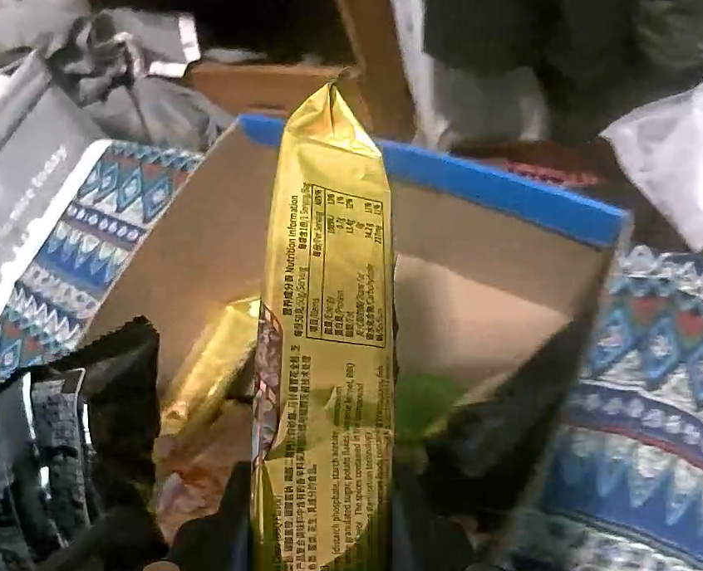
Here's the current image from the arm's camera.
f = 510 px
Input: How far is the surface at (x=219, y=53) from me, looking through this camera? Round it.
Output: 0.84 metres or so.
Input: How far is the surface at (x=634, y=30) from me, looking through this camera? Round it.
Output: 0.36 metres or so.
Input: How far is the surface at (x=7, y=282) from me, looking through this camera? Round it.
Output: 0.44 metres or so.
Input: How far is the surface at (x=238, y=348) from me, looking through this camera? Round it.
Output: 0.30 metres or so.
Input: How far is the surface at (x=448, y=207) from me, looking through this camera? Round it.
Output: 0.27 metres or so.
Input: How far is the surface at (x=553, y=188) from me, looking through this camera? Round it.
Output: 0.21 metres or so.
